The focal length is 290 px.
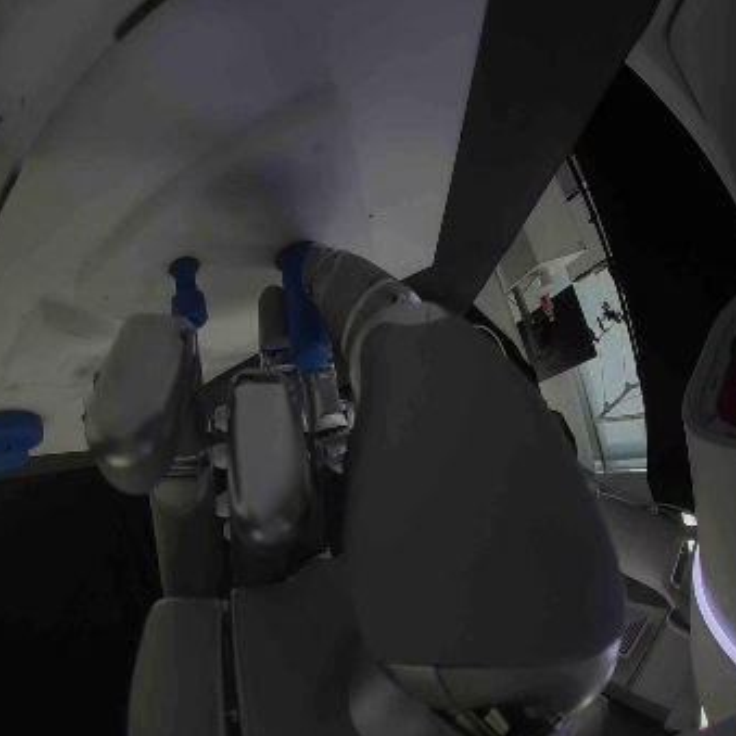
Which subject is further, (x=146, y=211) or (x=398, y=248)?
(x=398, y=248)

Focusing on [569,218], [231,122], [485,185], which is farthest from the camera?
[569,218]

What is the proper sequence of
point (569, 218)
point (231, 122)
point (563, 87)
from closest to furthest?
point (231, 122), point (563, 87), point (569, 218)

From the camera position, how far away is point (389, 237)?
16.2 cm

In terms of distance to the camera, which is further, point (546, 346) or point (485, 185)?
point (546, 346)

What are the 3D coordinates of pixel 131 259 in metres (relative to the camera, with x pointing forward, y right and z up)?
(0.080, -0.083, 0.031)

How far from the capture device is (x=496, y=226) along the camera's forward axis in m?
0.21

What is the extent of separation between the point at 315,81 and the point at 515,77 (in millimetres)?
78

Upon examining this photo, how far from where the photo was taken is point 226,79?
0.180 feet

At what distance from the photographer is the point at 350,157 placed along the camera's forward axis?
3.59 inches

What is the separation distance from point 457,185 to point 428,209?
0.062 ft

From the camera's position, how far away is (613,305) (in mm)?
2198

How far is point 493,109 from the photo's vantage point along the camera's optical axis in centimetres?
9.7

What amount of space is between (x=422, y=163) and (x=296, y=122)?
0.06m

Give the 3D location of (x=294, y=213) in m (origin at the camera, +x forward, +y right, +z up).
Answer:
(0.104, -0.028, 0.047)

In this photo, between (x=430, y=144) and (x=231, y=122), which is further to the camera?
(x=430, y=144)

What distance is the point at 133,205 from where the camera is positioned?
2.66 inches

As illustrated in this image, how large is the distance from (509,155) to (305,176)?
4.36 inches

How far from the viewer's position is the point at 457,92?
0.09 meters

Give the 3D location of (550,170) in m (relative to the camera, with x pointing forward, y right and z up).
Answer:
(0.157, 0.121, 0.108)

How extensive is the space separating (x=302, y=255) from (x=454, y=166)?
0.262ft

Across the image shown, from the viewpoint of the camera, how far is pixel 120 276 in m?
0.08

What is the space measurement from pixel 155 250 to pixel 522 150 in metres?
0.17
